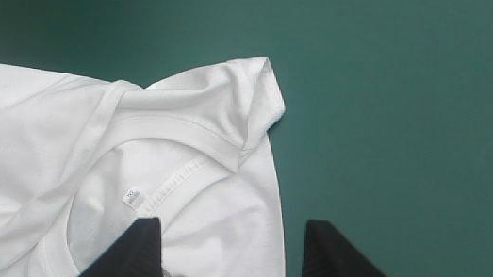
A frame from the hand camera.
Toward the T-shirt at pixel 46,161, the sleeve at pixel 222,241 must move in the image in this vertical direction: up.
To be horizontally centred in the photo, the T-shirt at pixel 46,161 would need to move right.
The T-shirt at pixel 46,161 sits, compared with the sleeve at pixel 222,241, to the left in the photo.
